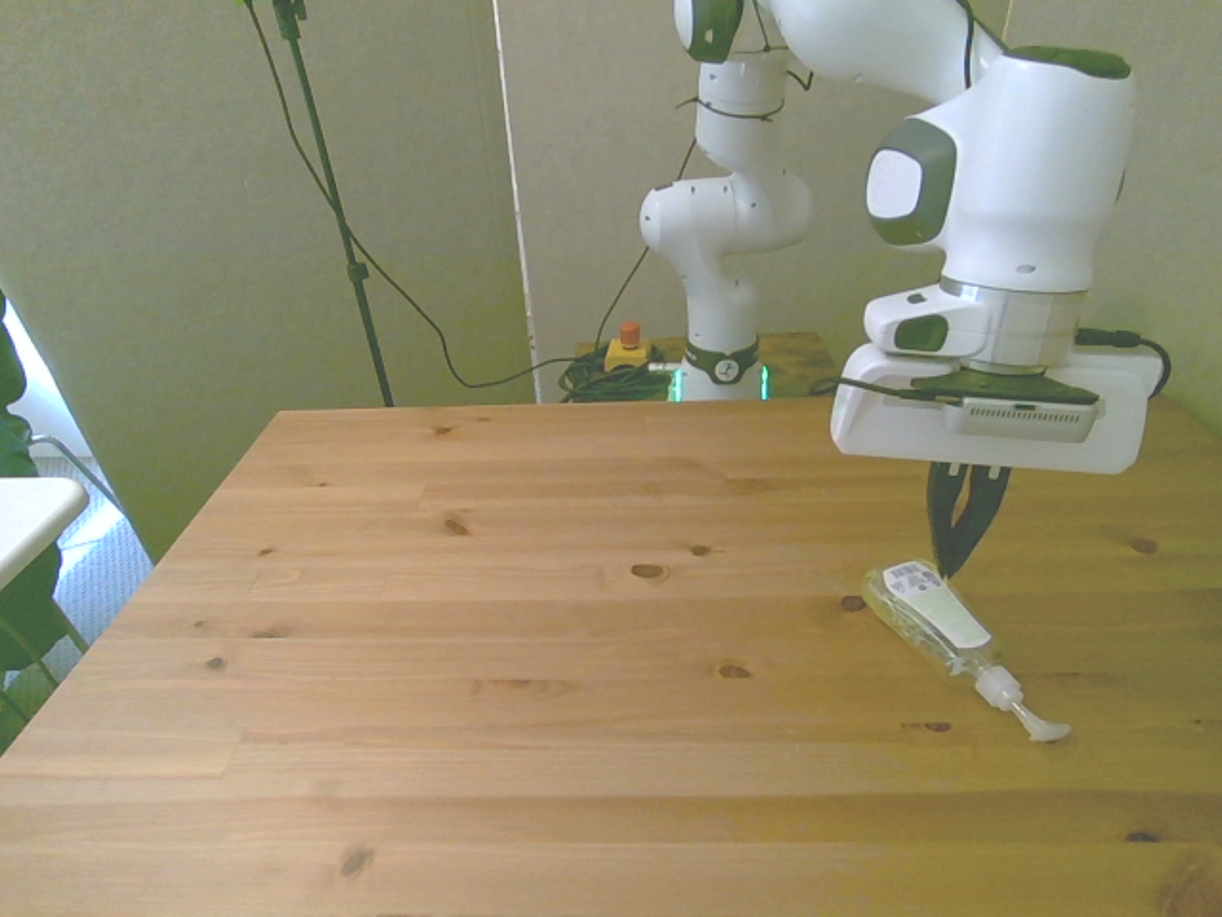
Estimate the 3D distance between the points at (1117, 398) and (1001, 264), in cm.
12.6
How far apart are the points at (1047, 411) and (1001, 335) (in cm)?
7.5
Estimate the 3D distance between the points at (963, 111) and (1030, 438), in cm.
21.5
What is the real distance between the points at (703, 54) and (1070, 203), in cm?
49.3
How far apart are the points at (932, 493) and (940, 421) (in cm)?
6.7
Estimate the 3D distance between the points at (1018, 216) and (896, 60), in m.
0.274
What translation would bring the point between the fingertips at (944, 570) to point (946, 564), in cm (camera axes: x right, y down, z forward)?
-0.5, -0.6, -1.4
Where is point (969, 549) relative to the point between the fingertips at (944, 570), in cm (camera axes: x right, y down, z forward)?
0.8, -1.9, -2.2
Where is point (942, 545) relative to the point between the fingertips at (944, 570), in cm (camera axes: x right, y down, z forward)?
-1.0, -2.1, -1.9
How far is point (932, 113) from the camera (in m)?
0.506
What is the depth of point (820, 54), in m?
0.648
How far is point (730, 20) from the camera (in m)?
0.749
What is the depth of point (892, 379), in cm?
50.9
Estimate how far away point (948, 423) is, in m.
0.511
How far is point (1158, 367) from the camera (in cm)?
48.9
